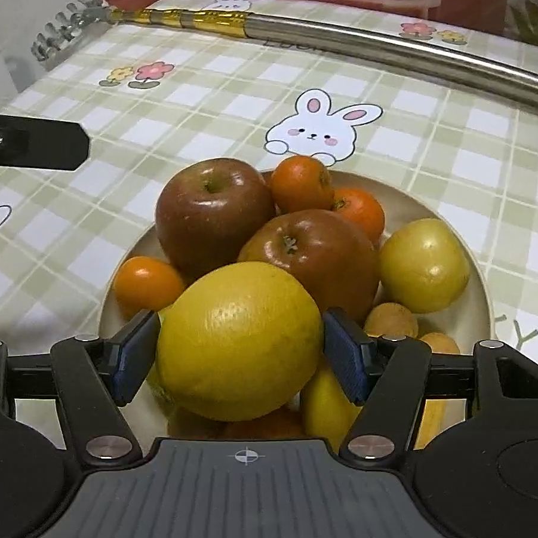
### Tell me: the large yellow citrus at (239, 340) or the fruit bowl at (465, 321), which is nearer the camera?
large yellow citrus

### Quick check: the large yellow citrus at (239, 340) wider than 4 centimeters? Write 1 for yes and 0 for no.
1

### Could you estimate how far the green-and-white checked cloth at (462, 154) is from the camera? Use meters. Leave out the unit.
0.307

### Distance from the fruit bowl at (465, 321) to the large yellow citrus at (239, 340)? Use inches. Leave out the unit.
5.5

